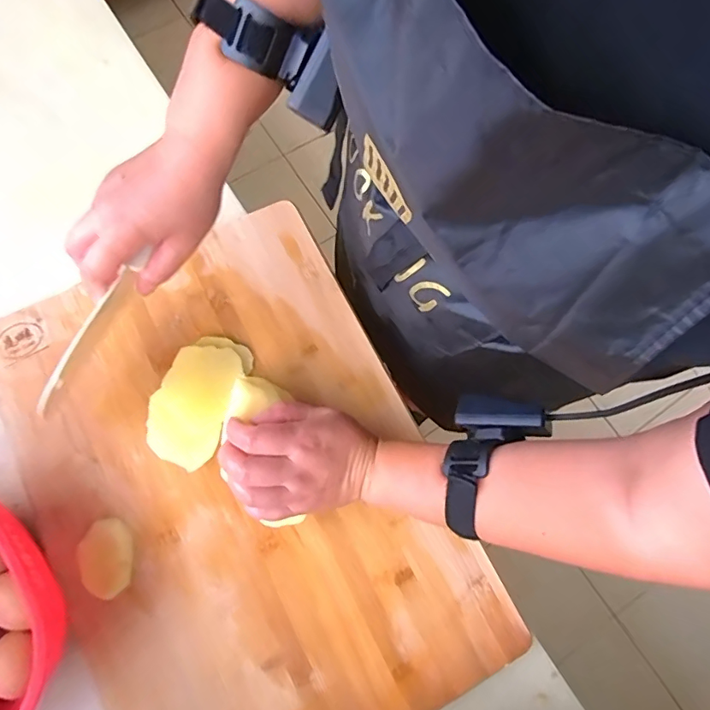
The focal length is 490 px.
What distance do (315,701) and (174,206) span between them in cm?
40.4

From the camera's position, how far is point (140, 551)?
42.8 centimetres

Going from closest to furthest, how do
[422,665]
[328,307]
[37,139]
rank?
[422,665] → [328,307] → [37,139]

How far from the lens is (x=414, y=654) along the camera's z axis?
41.8 cm

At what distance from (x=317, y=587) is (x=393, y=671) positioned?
0.092m

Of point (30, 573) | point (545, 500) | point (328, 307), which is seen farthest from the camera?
point (328, 307)

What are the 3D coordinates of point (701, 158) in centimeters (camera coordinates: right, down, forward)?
(9.3, -5.2, 13.2)

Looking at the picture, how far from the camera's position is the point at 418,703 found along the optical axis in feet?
1.349

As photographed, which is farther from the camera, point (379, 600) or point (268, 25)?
point (379, 600)

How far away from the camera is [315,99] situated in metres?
0.341

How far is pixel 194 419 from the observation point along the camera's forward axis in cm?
43.7

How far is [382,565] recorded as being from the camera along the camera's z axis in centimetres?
44.0

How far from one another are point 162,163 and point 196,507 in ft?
0.942

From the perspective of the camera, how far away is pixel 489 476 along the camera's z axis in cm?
33.4

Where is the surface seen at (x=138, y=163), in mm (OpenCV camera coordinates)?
(-152, -134, 347)

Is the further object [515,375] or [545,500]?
[515,375]

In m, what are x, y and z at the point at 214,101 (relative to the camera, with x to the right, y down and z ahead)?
(-0.096, -0.173, 0.337)

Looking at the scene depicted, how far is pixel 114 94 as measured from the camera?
589mm

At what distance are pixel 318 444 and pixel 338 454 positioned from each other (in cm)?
1.8

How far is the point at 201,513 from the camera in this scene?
440 millimetres

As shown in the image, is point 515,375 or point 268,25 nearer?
point 268,25

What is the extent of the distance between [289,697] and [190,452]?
0.218 metres

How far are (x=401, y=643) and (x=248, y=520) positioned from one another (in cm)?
16.7
